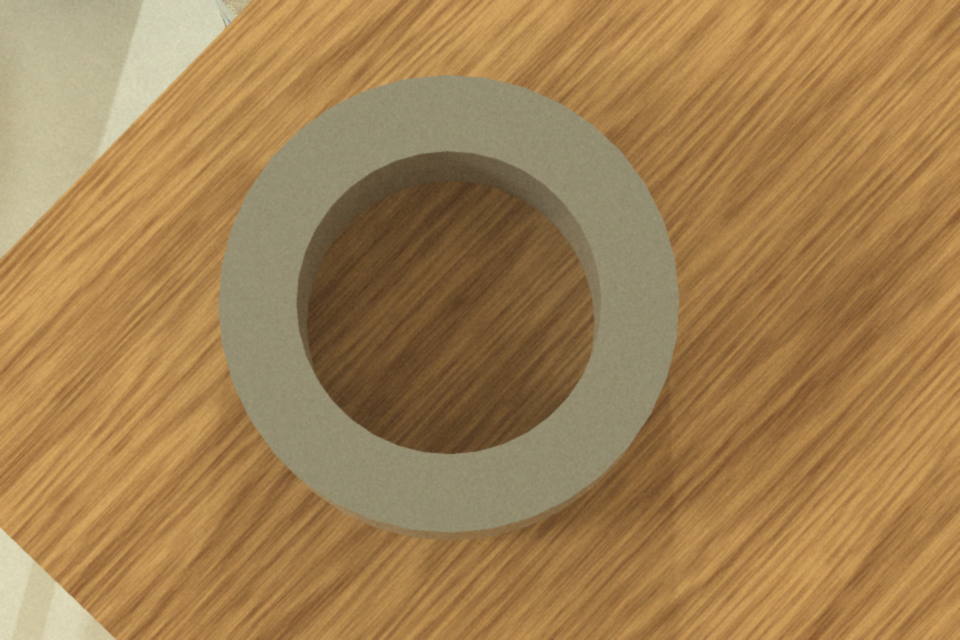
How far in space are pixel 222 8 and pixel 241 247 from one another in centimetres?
34.8

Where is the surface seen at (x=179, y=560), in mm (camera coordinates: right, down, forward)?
(-79, 63, 821)

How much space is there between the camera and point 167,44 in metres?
1.247

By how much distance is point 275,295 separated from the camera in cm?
78.0

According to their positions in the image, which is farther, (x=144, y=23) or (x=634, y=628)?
(x=144, y=23)

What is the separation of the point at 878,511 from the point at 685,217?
93 millimetres

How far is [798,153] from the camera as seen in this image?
0.833m

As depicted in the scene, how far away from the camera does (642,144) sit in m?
0.833

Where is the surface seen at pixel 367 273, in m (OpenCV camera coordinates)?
(-0.030, -0.012, 0.829)

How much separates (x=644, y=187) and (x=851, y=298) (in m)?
0.078

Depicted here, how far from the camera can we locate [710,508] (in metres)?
0.822

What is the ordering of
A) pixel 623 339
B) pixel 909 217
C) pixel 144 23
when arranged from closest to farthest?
1. pixel 623 339
2. pixel 909 217
3. pixel 144 23

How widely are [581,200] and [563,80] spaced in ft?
0.205

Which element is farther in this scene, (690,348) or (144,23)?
(144,23)

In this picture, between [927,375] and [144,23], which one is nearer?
[927,375]

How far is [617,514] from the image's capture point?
822 millimetres

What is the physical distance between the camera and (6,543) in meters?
1.224

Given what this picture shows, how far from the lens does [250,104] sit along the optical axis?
32.86 inches

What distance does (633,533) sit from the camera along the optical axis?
822 millimetres

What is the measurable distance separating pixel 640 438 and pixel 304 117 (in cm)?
12.3

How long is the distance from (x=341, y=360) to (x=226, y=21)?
343 millimetres

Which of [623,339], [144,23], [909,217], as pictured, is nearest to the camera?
[623,339]

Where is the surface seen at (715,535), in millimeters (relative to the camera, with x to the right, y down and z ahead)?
(62, 57, 822)
